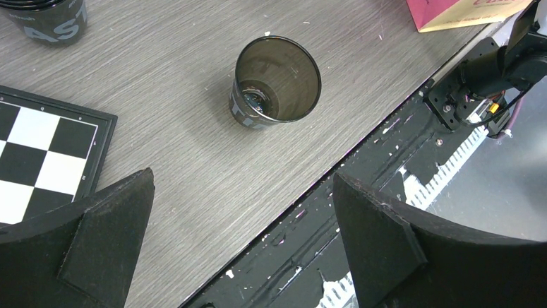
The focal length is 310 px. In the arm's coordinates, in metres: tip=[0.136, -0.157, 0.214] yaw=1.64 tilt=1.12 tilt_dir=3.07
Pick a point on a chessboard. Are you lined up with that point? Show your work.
Chessboard: pixel (28, 140)
Where the gripper would land, going straight down: (194, 195)
Offset right in the image ~ -0.161 m
Offset up in the image ~ 0.047 m
Image right, in the arm's axes = (cos(yaw), sin(yaw)) = (cos(1.64), sin(1.64)) = (-0.069, 0.998)
Image up, in the arm's axes = (-sin(yaw), cos(yaw)) = (-0.998, -0.069)
Move = offset right * image right + offset up * image up = -0.161 * (-0.069, 0.998) + 0.047 * (-0.998, -0.069) = (-0.036, -0.164) m
New position = tip + move = (0.136, -0.157) + (-0.036, -0.164) = (0.100, -0.321) m
Distance to move = sqrt((-0.036)**2 + (-0.164)**2) = 0.168 m
Lined up (within 0.02 m)? 0.168 >= 0.02, so no
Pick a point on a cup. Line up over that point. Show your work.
Cup: pixel (277, 85)
Where the gripper would land, going straight down: (194, 195)
Offset right in the image ~ 0.088 m
Offset up in the image ~ 0.126 m
Image right, in the arm's axes = (cos(yaw), sin(yaw)) = (cos(1.64), sin(1.64)) = (-0.069, 0.998)
Image up, in the arm's axes = (-sin(yaw), cos(yaw)) = (-0.998, -0.069)
Move = offset right * image right + offset up * image up = 0.088 * (-0.069, 0.998) + 0.126 * (-0.998, -0.069) = (-0.132, 0.079) m
New position = tip + move = (0.136, -0.157) + (-0.132, 0.079) = (0.004, -0.078) m
Distance to move = sqrt((-0.132)**2 + 0.079**2) = 0.154 m
Already lined up (within 0.02 m)? 0.154 >= 0.02, so no
